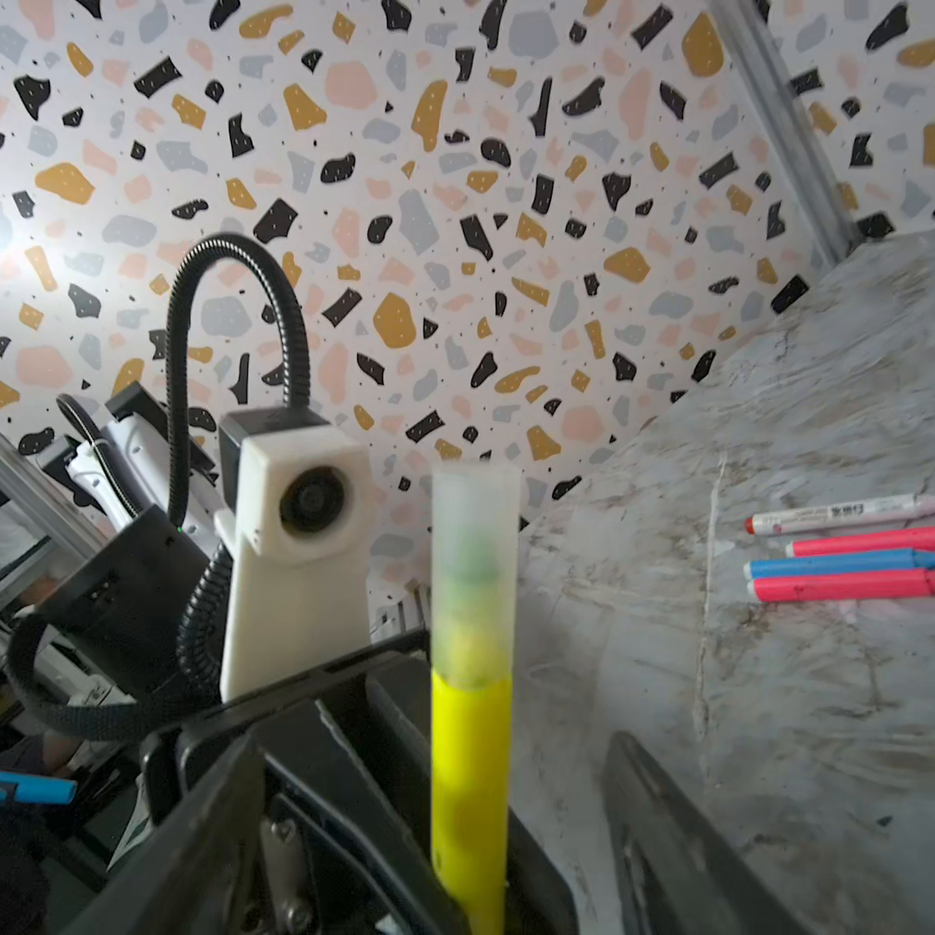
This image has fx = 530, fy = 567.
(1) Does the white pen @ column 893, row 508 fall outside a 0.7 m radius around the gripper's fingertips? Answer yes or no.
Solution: No
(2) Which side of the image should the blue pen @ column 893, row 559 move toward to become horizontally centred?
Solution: left
